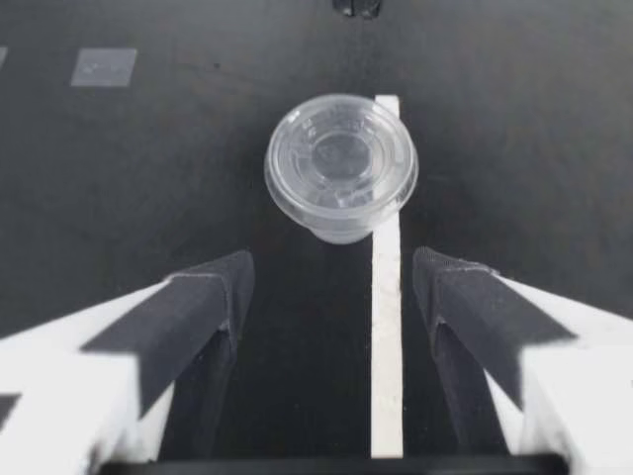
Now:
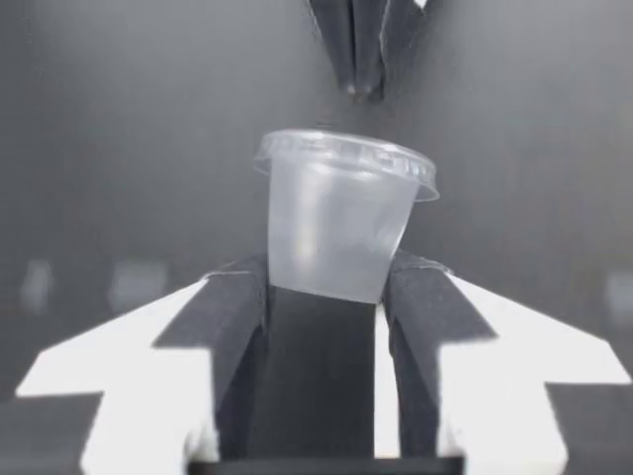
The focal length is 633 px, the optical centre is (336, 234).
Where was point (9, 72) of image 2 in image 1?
out of view
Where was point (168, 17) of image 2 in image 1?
out of view
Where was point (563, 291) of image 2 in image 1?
[586, 79]
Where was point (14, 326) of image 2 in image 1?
out of view
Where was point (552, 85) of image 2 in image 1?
out of view
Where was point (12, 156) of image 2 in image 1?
out of view
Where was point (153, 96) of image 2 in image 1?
out of view
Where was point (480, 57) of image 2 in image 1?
out of view
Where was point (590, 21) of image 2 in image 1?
out of view
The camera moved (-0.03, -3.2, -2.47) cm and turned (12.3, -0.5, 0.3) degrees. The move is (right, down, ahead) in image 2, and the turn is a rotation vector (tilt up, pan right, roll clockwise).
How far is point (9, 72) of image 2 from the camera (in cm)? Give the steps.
Match in image 1: out of view, so can't triangulate
Estimated depth: about 36.8 cm
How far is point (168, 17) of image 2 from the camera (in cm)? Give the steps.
Match in image 1: out of view, so can't triangulate
Estimated depth: about 39.3 cm
